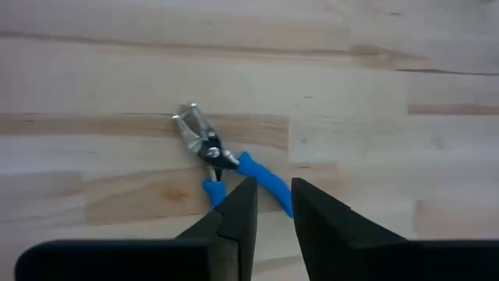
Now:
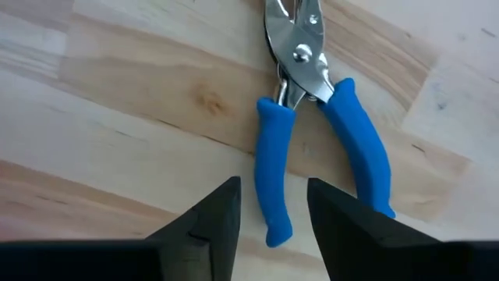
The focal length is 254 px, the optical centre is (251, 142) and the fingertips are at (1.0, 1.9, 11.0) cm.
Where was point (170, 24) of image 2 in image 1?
[137, 165]
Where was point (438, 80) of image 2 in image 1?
[294, 128]
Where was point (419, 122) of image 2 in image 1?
[297, 153]
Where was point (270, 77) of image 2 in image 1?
[203, 167]
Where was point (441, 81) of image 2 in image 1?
[297, 128]
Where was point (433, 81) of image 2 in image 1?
[292, 130]
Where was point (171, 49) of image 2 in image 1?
[143, 177]
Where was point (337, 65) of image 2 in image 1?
[237, 145]
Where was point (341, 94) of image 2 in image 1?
[242, 161]
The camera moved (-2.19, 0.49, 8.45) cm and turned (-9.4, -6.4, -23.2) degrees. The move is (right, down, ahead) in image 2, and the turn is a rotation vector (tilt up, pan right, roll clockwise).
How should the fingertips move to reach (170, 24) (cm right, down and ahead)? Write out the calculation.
Same point in image 1: (137, 165)
Lens distortion: small
Without the rotation = (137, 165) rotated by (9.4, 6.4, 23.2) degrees = (176, 84)
Parallax in y = 84 − 24 = 60 px
Pixels from centre = 84 − 142 = -58 px
Depth = (focal length × move down − pixels from centre × move ahead) / parallax = (254 × 0.49 − (-58) × 8.45) / 60 = (124.46 − (-490.1)) / 60 = 614.56 / 60 = 10.2 cm
Right of the camera = (x − centre x) × depth / focal length = (170 − 251) × 10.2 / 254 = -3.3 cm
Down from the camera = (y − centre y) × depth / focal length = (24 − 142) × 10.2 / 254 = -4.7 cm
From the fingertips = (right, down, depth) − fingertips = (-3.3, -4.7, 10.2) − (1.0, 1.9, 11.0) = (-4.3, -6.6, -0.8) cm
Is that point where the fingertips would close? no
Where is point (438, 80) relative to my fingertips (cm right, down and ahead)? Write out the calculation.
Same point in image 1: (294, 128)
Lens distortion: small
Without the rotation = (294, 128) rotated by (9.4, 6.4, 23.2) degrees = (335, 111)
Parallax in x = 335 − 438 = -103 px
Pixels from centre = 335 − 251 = 84 px
Depth = (focal length × move right − pixels from centre × move ahead) / parallax = (254 × (-2.19) − 84 × 8.45) / (-103) = (-556.26 − 709.8) / (-103) = -1266.06 / (-103) = 12.3 cm
Right of the camera ≈ 9.2 cm
Down from the camera ≈ -3.1 cm
From the fingertips = (right, down, depth) − fingertips = (9.2, -3.1, 12.3) − (1.0, 1.9, 11.0) = (8.2, -5.0, 1.3) cm
Is that point where the fingertips would close? no
